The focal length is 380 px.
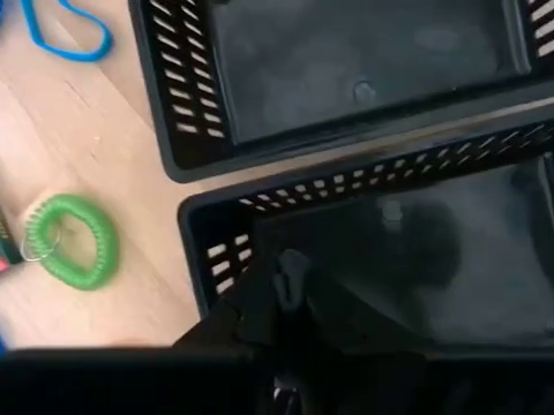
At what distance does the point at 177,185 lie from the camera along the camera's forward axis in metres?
0.19

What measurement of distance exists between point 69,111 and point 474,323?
222mm

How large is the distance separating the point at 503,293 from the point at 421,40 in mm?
113

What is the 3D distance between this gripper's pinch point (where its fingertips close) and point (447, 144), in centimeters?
6.3

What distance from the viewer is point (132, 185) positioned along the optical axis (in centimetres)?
18.9

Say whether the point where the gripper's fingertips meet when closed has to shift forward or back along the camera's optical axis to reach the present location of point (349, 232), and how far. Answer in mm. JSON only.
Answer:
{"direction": "forward", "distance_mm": 63}

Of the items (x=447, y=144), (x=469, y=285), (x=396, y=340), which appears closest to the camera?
(x=396, y=340)

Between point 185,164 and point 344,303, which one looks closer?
point 344,303

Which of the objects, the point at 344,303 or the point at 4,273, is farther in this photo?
the point at 4,273

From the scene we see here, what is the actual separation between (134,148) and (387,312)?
14.6cm

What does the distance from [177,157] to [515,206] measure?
0.14 metres

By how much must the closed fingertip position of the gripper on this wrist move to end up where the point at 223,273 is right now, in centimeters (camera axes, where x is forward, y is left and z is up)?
(3.6, 2.3, -0.8)

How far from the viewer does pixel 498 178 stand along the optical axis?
0.537 feet

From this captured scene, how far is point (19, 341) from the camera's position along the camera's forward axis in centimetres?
20.4

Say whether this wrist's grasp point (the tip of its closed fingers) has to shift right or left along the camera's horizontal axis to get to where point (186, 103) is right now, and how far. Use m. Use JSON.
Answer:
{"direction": "left", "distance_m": 0.038}

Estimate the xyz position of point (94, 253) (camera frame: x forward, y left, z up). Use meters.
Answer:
(0.195, 0.099, -0.025)

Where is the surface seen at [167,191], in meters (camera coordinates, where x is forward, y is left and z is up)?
(0.186, 0.055, 0.008)

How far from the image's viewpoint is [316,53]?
171 millimetres

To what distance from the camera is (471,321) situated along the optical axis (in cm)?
16.8

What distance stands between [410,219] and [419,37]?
0.08 m

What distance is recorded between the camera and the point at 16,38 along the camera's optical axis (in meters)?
0.19

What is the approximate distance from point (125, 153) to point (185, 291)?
7.7 cm

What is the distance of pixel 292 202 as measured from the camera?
0.16m

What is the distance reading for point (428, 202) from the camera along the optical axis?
0.17 meters

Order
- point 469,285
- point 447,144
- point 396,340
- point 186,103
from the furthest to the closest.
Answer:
1. point 469,285
2. point 186,103
3. point 447,144
4. point 396,340

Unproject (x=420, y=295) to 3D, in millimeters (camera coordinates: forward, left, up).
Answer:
(170, -63, -39)

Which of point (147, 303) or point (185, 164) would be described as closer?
point (185, 164)
